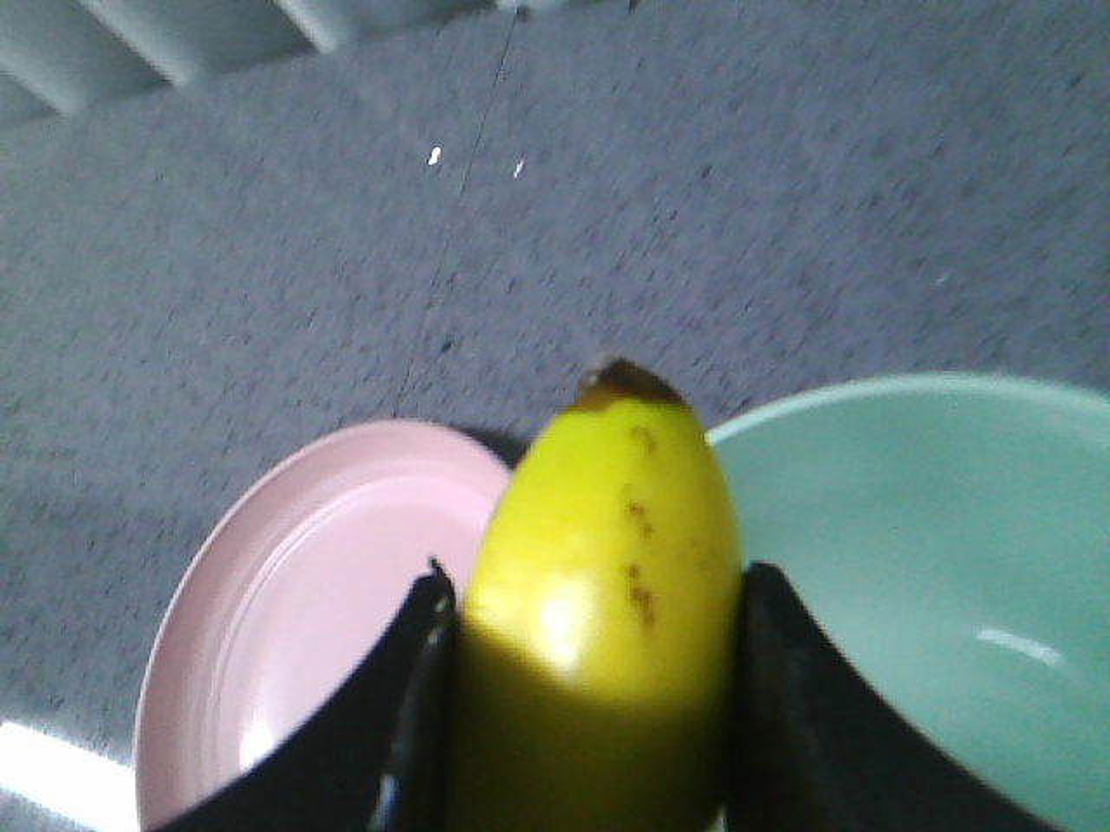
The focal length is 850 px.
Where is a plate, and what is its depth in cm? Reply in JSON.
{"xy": [290, 590], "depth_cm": 36.7}
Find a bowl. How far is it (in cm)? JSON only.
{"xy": [930, 510], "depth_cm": 22.5}
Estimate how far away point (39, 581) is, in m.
0.451
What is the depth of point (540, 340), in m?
0.369
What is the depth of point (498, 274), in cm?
39.7
